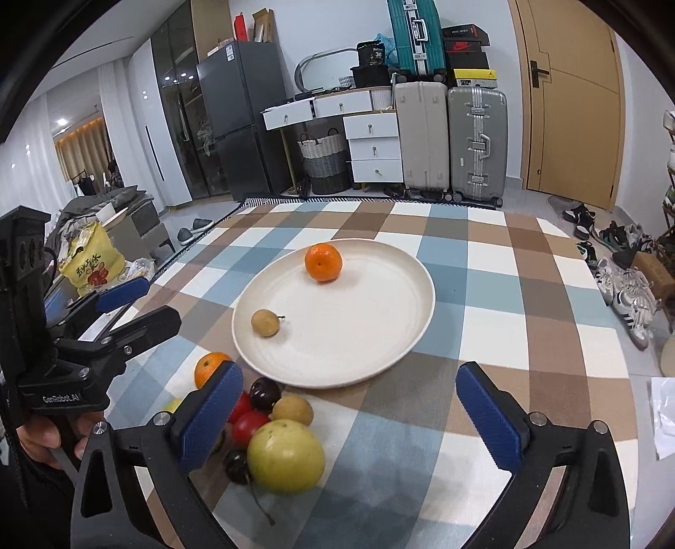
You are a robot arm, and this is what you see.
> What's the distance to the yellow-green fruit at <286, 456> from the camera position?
About 0.138 meters from the camera.
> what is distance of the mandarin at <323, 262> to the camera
It's about 0.330 meters away.
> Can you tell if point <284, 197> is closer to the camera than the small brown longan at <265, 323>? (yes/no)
No.
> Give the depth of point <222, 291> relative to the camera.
The camera is 0.382 meters from point <222, 291>.
